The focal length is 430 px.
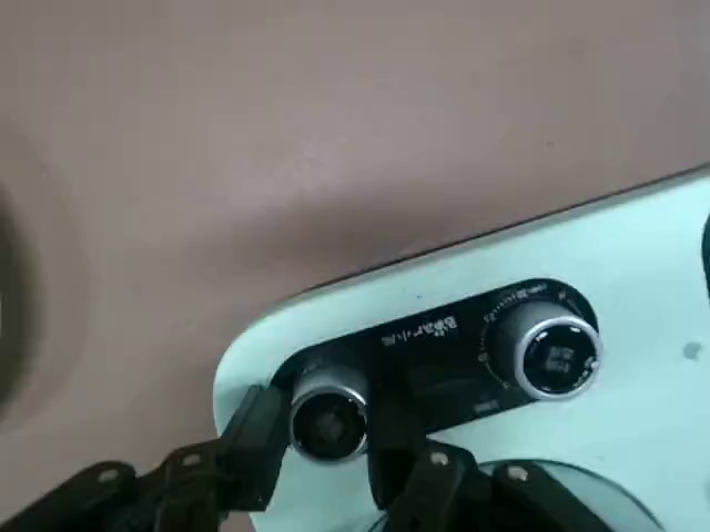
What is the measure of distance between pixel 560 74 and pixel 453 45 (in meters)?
0.055

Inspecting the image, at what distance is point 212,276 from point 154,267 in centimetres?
2.9

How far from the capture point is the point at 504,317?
16.6 cm

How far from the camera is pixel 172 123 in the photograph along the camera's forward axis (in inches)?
8.12

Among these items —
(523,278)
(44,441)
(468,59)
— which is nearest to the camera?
(523,278)

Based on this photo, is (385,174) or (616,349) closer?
(616,349)

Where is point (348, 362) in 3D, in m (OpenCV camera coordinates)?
(-0.004, 0.036, 0.169)

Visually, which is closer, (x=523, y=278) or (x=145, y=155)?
(x=523, y=278)

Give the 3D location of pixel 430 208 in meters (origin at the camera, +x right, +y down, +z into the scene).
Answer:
(0.036, -0.031, 0.215)

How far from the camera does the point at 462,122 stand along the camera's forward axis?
0.209 metres

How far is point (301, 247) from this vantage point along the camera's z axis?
0.217 meters

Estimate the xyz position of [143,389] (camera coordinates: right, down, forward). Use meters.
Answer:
(-0.114, 0.063, 0.227)

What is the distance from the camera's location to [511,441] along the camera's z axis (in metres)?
0.177

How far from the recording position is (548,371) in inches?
5.93

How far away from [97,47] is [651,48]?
265mm

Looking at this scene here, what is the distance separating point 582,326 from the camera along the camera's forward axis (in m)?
0.148

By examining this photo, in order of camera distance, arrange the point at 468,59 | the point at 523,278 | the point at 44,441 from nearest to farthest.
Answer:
the point at 523,278 → the point at 468,59 → the point at 44,441

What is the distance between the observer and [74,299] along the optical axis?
0.218m

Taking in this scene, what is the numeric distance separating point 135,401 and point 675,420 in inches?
10.08

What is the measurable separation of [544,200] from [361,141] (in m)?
0.097

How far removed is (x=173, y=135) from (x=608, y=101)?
214 mm

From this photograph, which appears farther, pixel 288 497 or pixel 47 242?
pixel 47 242

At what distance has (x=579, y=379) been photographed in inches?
5.95
